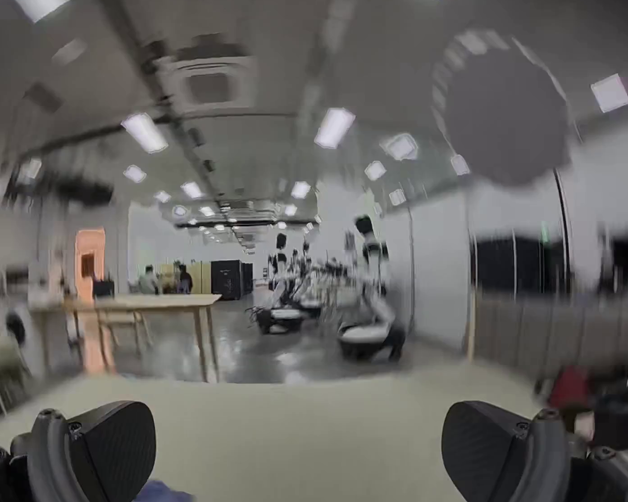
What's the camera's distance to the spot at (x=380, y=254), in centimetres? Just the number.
271.8
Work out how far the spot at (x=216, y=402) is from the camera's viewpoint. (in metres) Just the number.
0.784
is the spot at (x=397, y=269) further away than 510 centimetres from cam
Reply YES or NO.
NO
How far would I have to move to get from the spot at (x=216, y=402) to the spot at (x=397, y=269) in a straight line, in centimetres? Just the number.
348.3
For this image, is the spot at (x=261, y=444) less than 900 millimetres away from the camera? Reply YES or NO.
YES
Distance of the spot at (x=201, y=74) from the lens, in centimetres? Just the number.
249.7
